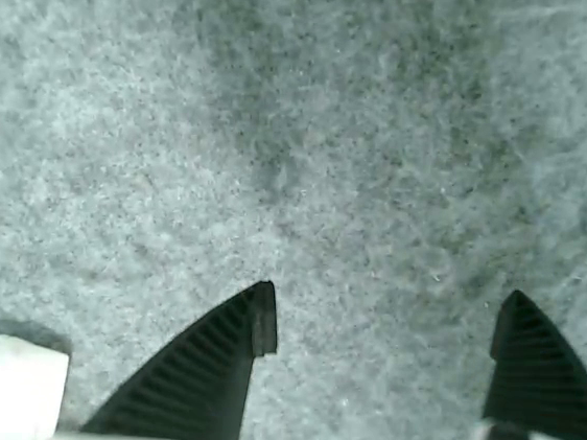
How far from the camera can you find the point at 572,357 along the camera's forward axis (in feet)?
0.31

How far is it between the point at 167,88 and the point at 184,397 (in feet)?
0.26

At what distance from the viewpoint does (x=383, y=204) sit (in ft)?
0.48

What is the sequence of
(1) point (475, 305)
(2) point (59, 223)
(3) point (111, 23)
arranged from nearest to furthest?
(3) point (111, 23) → (2) point (59, 223) → (1) point (475, 305)

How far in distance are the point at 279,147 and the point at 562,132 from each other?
0.08 meters

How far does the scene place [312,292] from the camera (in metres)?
0.16

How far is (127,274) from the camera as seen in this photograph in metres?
0.15

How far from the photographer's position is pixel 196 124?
131 mm

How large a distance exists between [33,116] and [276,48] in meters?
0.07

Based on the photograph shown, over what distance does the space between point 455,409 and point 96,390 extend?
144mm

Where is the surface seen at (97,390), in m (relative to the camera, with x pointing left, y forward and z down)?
(0.074, 0.182, 0.065)

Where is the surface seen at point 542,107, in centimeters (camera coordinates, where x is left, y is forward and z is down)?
(-7.0, 13.1, -3.2)

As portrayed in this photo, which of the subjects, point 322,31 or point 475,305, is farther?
point 475,305

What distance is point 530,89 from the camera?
0.13 m

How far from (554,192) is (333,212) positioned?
6.9cm

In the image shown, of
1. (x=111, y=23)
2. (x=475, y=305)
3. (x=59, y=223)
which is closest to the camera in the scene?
(x=111, y=23)

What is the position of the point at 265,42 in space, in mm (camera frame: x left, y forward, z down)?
(7, 120, -45)

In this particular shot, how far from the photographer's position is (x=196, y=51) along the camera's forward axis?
121 millimetres

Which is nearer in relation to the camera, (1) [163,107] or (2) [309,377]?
(1) [163,107]

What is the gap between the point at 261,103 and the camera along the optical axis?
128 millimetres

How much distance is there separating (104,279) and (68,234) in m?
0.02

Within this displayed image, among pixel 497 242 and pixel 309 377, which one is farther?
pixel 309 377

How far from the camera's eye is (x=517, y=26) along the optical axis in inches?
4.74
